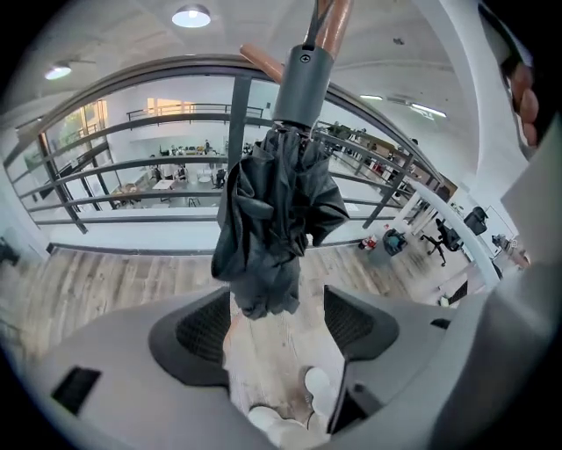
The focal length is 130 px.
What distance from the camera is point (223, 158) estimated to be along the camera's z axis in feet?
1.726

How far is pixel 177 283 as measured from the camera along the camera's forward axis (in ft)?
2.192

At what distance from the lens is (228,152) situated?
0.506 metres

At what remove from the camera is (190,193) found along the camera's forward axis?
22.75 inches

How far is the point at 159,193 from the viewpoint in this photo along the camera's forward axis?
517 mm

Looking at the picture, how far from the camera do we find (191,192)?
22.63 inches

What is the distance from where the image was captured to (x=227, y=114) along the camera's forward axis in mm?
406

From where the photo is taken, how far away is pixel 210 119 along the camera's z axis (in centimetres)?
40.0
